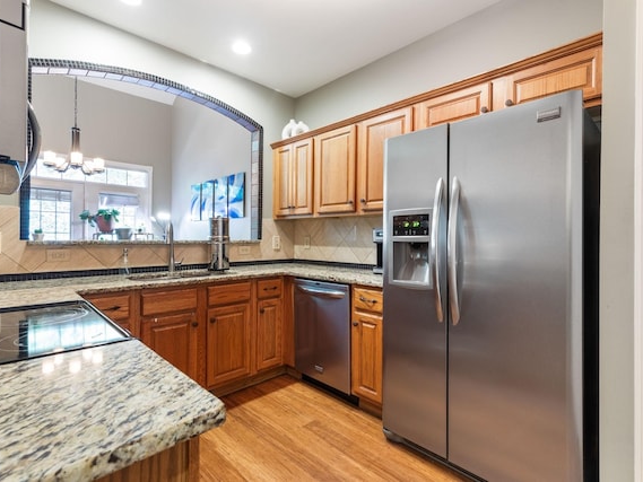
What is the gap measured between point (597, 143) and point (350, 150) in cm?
153

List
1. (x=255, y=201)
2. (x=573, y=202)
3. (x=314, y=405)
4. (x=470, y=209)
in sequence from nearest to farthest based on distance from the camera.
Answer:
(x=573, y=202), (x=470, y=209), (x=314, y=405), (x=255, y=201)

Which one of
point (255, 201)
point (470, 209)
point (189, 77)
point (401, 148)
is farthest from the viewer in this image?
point (255, 201)

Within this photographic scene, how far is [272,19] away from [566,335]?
98.5 inches

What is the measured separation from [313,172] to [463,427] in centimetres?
212

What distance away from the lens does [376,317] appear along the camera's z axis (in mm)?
2153

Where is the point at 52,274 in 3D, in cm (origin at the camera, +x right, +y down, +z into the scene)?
(-178, 22, 216)

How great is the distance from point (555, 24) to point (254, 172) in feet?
8.37

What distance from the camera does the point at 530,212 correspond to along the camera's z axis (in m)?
1.44

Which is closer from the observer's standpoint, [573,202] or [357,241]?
[573,202]

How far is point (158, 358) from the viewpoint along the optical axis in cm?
74

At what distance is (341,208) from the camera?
8.88ft

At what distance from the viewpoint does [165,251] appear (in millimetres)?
2706

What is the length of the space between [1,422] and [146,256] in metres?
2.33

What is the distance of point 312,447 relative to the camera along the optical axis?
1.89 m

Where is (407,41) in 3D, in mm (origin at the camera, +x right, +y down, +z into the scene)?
(659, -1548, 2632)

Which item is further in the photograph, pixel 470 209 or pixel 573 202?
pixel 470 209

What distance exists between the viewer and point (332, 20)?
2353mm

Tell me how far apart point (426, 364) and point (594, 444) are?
0.71 metres

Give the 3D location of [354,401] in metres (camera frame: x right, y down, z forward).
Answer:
(0.23, 1.13, 2.38)

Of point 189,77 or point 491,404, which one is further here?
point 189,77

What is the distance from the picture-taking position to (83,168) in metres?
4.54

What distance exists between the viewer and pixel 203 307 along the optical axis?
2.33m
